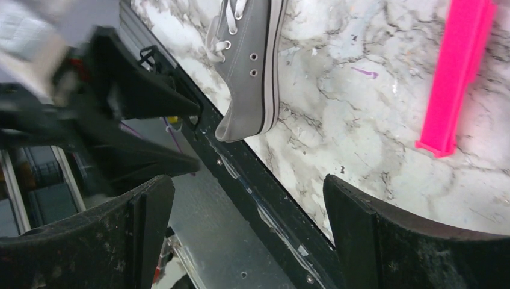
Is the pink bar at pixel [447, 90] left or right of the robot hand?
right
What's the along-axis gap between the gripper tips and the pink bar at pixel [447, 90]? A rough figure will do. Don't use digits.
seven centimetres
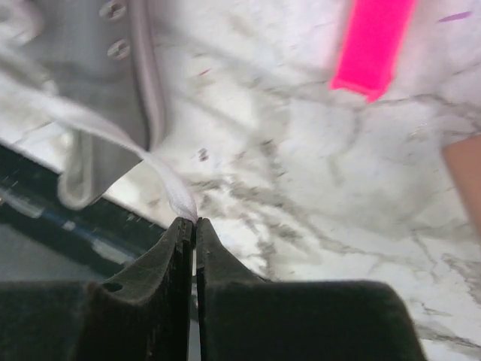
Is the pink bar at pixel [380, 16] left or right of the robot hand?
right
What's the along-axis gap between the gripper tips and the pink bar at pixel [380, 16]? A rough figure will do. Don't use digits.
six centimetres
